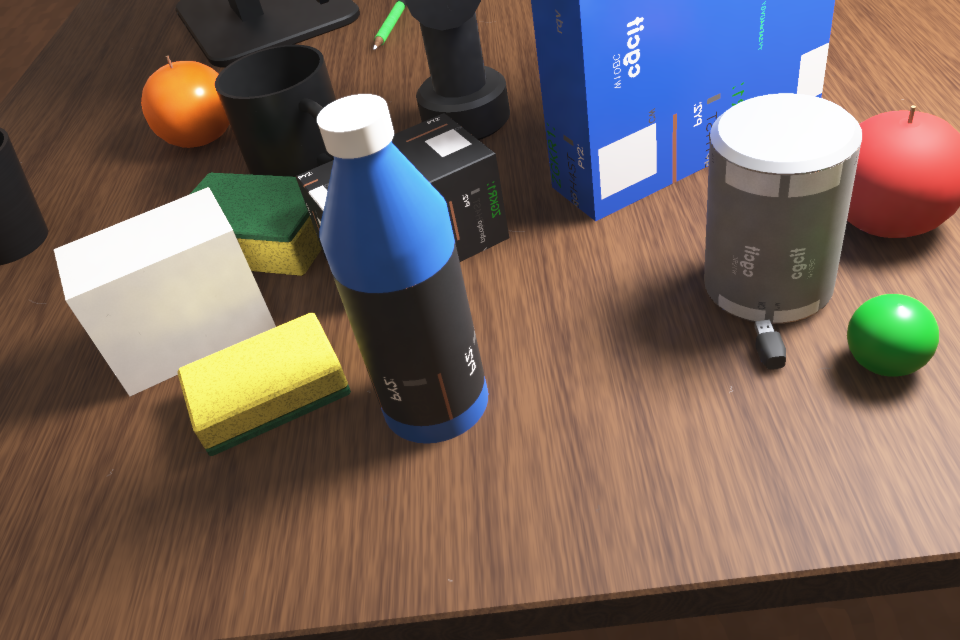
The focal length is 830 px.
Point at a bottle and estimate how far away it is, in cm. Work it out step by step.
Position in the image: (399, 277)
Edges: (338, 289), (455, 247)
Size in the image = √((455 - 338)² + (289 - 247)²) = 124 px
True size ≈ 5.8 cm
Depth = focal length · true size / size in the image = 830 · 5.8 / 124 = 38.8 cm
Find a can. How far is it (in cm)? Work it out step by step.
Position in the image: (778, 205)
Edges: (771, 323), (789, 94)
Size in the image = √((789 - 771)² + (323 - 94)²) = 230 px
True size ≈ 12.5 cm
Depth = focal length · true size / size in the image = 830 · 12.5 / 230 = 45.1 cm
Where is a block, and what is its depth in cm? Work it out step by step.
Position in the image: (163, 290)
Edges: (84, 326), (242, 254)
Size in the image = √((242 - 84)² + (326 - 254)²) = 174 px
True size ≈ 9.7 cm
Depth = focal length · true size / size in the image = 830 · 9.7 / 174 = 46.3 cm
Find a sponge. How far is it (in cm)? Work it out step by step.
Position in the image: (261, 383)
Edges: (189, 415), (332, 350)
Size in the image = √((332 - 189)² + (415 - 350)²) = 157 px
True size ≈ 8.6 cm
Depth = focal length · true size / size in the image = 830 · 8.6 / 157 = 45.5 cm
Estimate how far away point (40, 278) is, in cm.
62.5
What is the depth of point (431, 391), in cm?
42.3
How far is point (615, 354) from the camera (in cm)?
47.8
